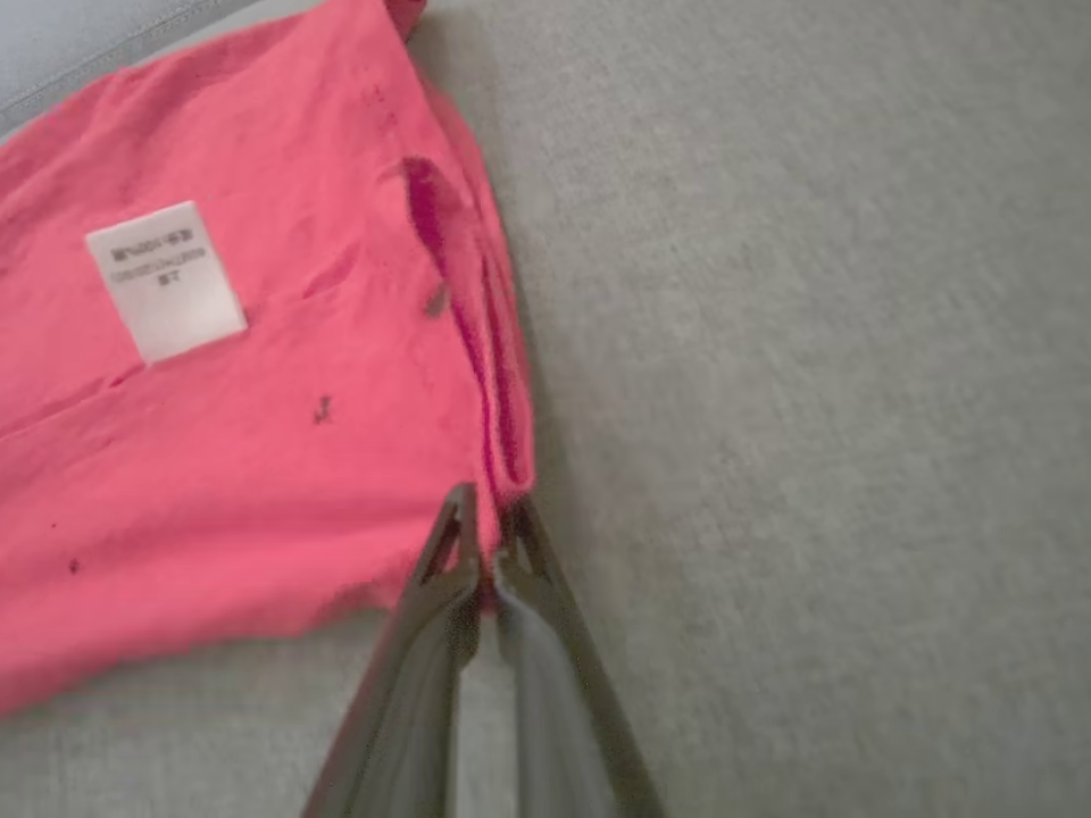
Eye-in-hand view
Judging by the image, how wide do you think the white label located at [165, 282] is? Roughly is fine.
3 cm
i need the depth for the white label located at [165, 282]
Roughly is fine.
14 cm
